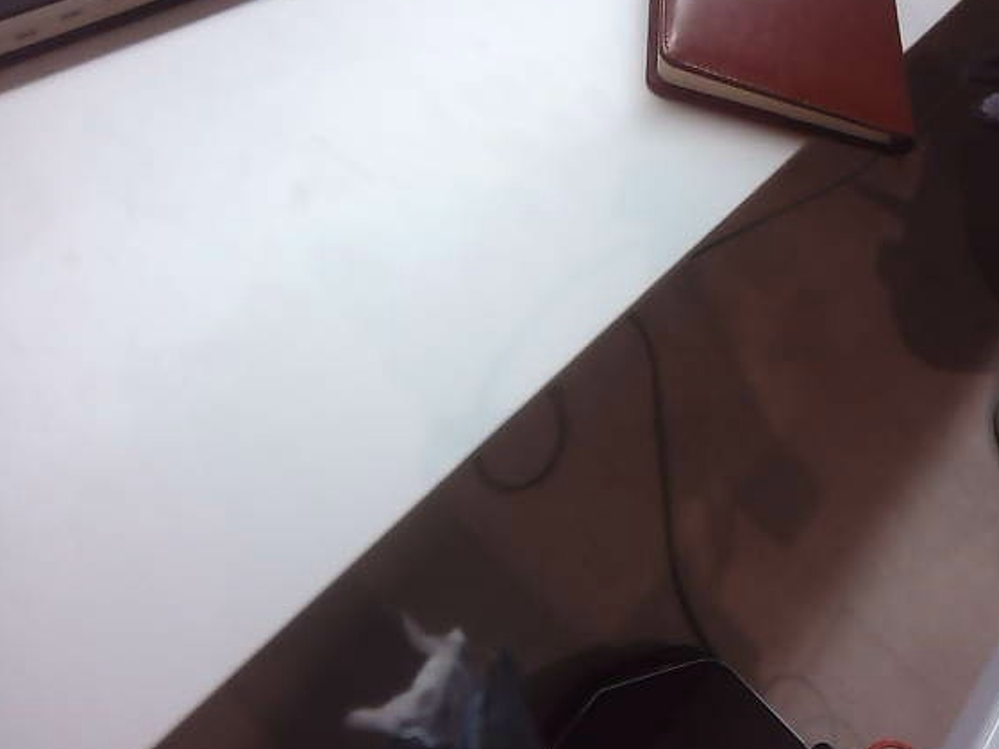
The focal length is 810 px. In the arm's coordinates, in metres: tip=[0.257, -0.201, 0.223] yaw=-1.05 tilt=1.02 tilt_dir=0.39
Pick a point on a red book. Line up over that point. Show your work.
Red book: pixel (781, 16)
Going straight down, the gripper lands at: (386, 745)
Offset right in the picture ~ 0.162 m
Offset up in the picture ~ 0.352 m
Picture right, in the arm's axes = (cos(yaw), sin(yaw)) = (cos(-1.05), sin(-1.05)) = (0.498, -0.867)
Picture up, in the arm's axes = (-sin(yaw), cos(yaw)) = (0.867, 0.498)
Move = offset right * picture right + offset up * picture up = 0.162 * (0.498, -0.867) + 0.352 * (0.867, 0.498) = (0.386, 0.035) m
Goal = tip + move = (0.257, -0.201) + (0.386, 0.035) = (0.643, -0.166) m
Length of the move = sqrt(0.386**2 + 0.035**2) = 0.388 m
Lined up before moving (within 0.02 m)? 0.388 >= 0.02, so no
